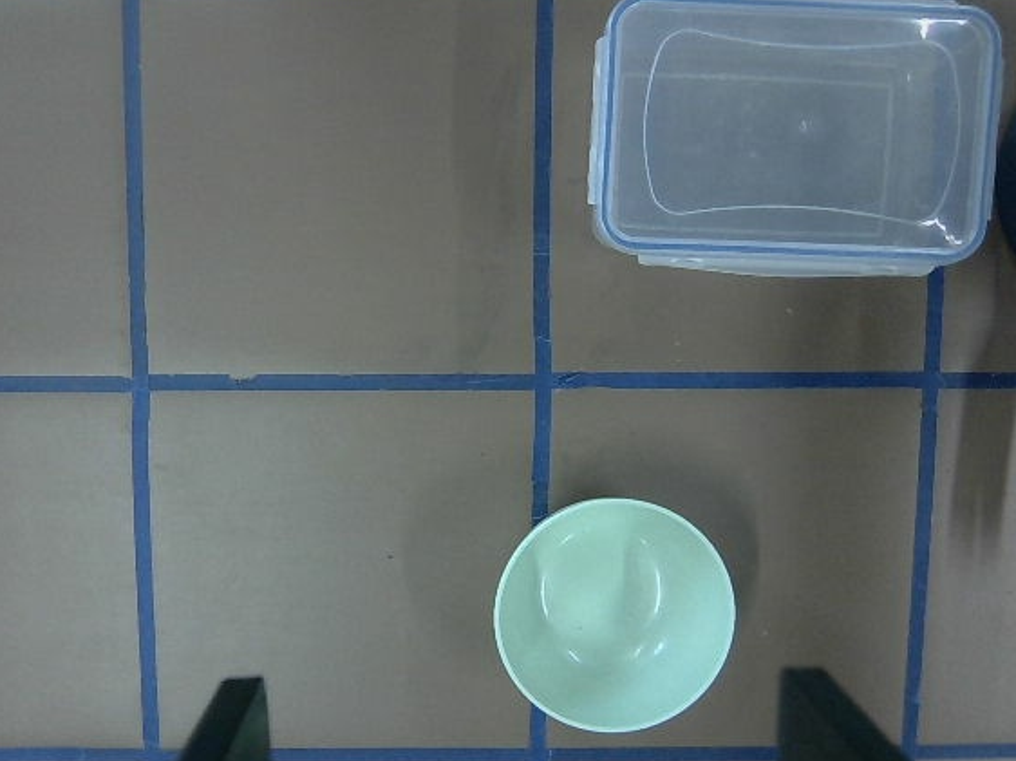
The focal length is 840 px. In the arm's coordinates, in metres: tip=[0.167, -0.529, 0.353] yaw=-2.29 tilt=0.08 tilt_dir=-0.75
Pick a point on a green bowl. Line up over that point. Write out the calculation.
Green bowl: pixel (615, 613)
Spot straight below the gripper: (476, 464)
Gap right in the image: about 0.084 m
Gap up in the image: about -0.096 m
Image right, in the arm's axes = (cos(yaw), sin(yaw)) = (cos(-2.29), sin(-2.29)) = (-0.659, -0.752)
Image up, in the arm's axes = (-sin(yaw), cos(yaw)) = (0.752, -0.659)
Move = gap right * image right + gap up * image up = 0.084 * (-0.659, -0.752) + (-0.096) * (0.752, -0.659) = (-0.128, 0.000) m
Goal = tip + move = (0.167, -0.529) + (-0.128, 0.000) = (0.039, -0.529) m
Distance to move = sqrt((-0.128)^2 + 0.000^2) = 0.128 m
Lined up before moving (within 0.02 m)? 0.128 >= 0.02, so no
